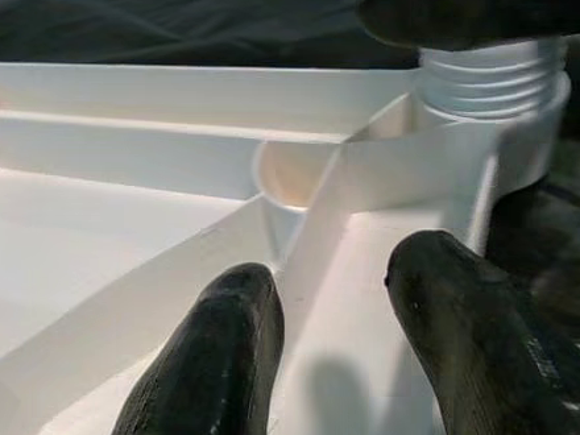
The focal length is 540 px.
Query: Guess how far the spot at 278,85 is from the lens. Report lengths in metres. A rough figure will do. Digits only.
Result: 0.23
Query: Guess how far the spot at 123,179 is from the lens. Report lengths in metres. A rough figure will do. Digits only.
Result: 0.24
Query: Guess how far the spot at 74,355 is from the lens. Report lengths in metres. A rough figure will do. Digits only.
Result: 0.16
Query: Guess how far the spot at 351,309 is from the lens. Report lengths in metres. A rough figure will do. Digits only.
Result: 0.16
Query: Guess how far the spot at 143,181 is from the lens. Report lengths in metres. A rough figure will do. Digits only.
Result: 0.23
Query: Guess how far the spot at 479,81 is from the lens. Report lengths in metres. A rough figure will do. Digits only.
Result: 0.17
